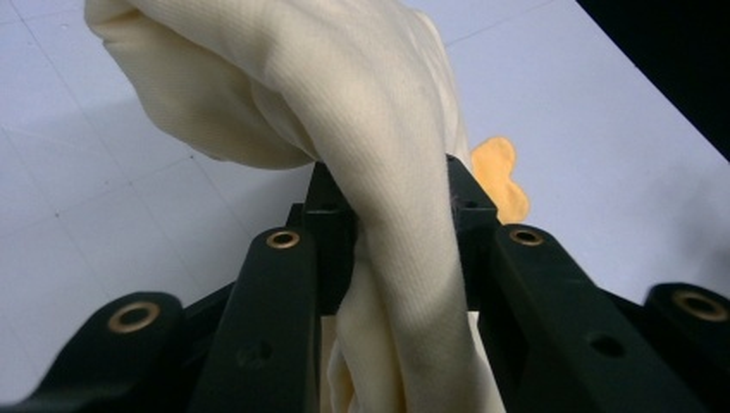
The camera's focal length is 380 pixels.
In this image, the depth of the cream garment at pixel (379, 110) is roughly 2.9 in.
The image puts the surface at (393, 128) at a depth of 2.9 in.
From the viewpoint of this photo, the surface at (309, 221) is 3.3 in away.
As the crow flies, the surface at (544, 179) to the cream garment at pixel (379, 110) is 8.9 in.
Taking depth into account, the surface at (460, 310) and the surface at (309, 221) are 1.5 in apart.
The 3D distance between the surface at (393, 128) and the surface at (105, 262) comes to 5.7 in.
